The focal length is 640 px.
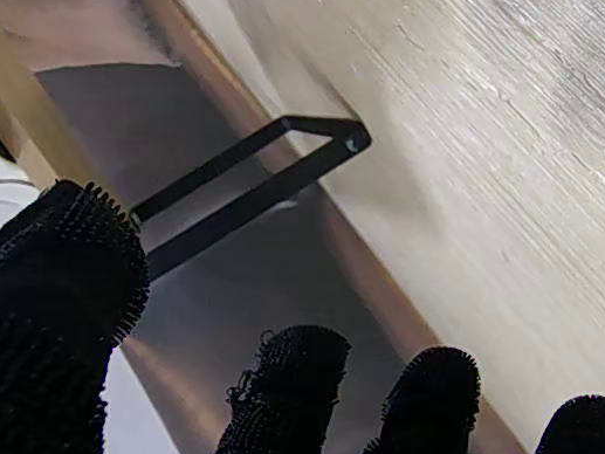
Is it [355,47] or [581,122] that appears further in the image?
[355,47]

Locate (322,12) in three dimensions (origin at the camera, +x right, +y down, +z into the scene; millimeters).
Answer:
(10, -105, 319)

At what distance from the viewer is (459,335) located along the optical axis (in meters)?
0.424

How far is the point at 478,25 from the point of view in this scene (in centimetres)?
19.5

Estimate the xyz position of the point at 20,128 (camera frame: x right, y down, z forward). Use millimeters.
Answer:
(-133, -46, 307)

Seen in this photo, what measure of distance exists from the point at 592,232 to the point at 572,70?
6.0 cm

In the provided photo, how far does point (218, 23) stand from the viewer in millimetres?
595

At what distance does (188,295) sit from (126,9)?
1.111ft

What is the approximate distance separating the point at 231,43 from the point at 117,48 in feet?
0.465

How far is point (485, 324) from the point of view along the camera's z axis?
0.365m

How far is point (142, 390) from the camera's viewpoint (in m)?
0.512

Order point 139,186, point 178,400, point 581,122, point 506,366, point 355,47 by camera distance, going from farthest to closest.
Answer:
point 139,186 > point 178,400 > point 506,366 > point 355,47 > point 581,122

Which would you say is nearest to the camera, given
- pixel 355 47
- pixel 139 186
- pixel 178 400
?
pixel 355 47

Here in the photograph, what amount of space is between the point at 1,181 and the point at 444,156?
8.16 inches

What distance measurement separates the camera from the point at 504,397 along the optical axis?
40.6 centimetres

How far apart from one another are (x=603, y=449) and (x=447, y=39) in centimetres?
14.8

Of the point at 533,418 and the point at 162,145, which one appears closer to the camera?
the point at 533,418

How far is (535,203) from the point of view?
0.225 meters

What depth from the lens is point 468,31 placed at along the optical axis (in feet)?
0.665

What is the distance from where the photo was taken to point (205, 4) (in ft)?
1.982

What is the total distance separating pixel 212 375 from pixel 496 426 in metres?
0.221

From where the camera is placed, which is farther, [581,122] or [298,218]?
[298,218]

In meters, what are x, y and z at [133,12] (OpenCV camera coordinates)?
(-0.178, -0.227, 0.692)
